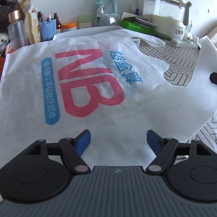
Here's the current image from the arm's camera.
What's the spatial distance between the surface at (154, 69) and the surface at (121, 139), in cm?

19.9

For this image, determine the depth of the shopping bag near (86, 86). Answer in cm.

22.9

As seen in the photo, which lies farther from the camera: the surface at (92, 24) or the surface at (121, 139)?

surface at (92, 24)

